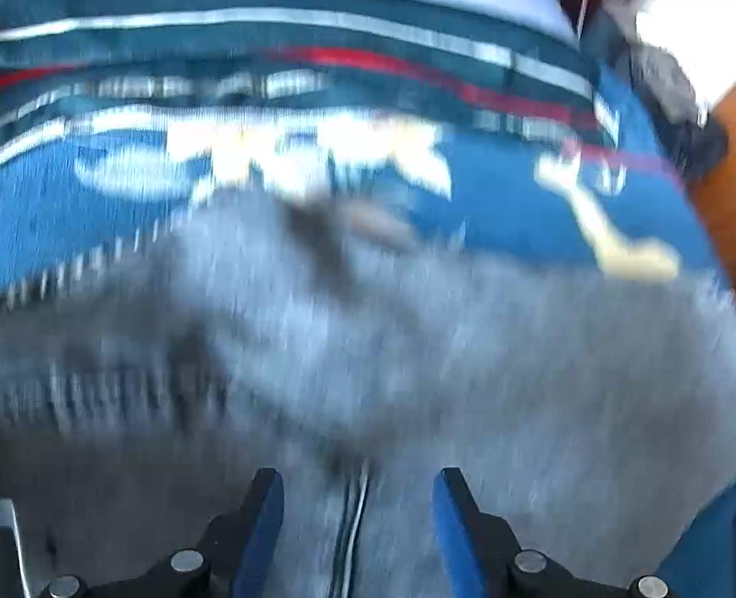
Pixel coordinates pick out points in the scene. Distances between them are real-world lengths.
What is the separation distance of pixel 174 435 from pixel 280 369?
0.163ft

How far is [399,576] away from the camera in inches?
5.11

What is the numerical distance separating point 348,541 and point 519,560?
80 mm

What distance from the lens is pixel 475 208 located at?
261 mm

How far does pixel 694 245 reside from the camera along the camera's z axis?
0.37m

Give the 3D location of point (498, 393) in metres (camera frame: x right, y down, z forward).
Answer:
(0.059, 0.041, 0.183)

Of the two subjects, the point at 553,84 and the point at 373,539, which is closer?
the point at 373,539

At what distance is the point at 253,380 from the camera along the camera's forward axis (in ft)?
0.51

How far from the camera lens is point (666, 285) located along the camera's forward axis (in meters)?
0.31

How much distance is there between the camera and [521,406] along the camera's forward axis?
7.20 inches

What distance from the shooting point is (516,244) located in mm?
259

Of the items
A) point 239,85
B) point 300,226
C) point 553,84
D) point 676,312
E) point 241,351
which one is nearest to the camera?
point 241,351

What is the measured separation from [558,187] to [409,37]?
6.43 inches

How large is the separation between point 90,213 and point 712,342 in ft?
1.57

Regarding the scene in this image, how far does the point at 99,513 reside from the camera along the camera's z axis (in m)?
0.10

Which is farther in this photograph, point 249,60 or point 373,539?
point 249,60

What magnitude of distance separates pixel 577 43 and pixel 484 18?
13.1 centimetres

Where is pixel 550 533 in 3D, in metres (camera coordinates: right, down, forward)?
(0.082, 0.100, 0.154)

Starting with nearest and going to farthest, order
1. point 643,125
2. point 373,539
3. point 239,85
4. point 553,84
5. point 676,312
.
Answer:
point 373,539 → point 239,85 → point 676,312 → point 553,84 → point 643,125

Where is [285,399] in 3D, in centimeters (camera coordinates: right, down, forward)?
(-3.1, 3.8, 15.6)

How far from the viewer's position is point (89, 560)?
91 mm

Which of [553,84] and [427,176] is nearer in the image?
[427,176]

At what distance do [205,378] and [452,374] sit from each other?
0.10 meters
